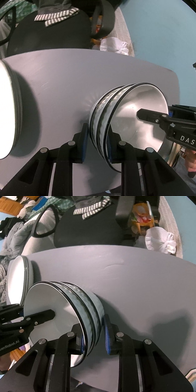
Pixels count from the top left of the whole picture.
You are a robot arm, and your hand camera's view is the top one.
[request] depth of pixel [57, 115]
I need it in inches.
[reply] Approx. 5.4 inches.
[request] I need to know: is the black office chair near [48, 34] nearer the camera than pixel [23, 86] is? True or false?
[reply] False.
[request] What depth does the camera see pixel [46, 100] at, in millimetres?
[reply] Approx. 133 millimetres.
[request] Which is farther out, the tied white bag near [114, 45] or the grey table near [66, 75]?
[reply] The tied white bag.
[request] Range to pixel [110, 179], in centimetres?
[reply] Approx. 16.9 centimetres.
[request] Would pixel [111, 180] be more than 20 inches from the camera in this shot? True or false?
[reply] False.
